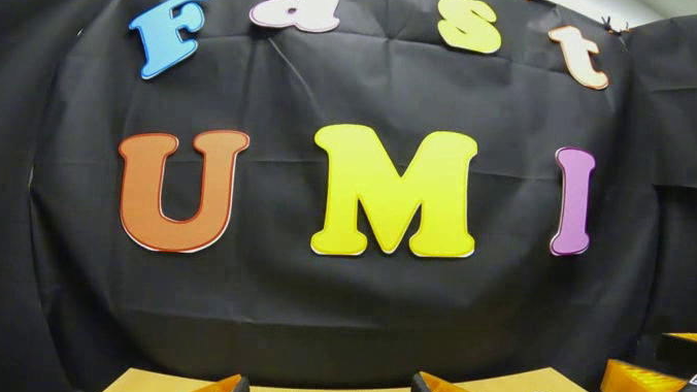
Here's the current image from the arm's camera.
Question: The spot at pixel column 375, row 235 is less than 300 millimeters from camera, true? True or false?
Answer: false

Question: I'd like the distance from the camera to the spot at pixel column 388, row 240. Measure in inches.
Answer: Estimated at 24.7 inches.

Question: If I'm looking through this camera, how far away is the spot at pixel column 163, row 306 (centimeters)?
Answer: That's 56.9 centimeters.

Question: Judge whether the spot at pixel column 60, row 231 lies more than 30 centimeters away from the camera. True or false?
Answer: true

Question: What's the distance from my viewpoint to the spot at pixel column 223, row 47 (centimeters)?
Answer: It's 66.8 centimeters away.

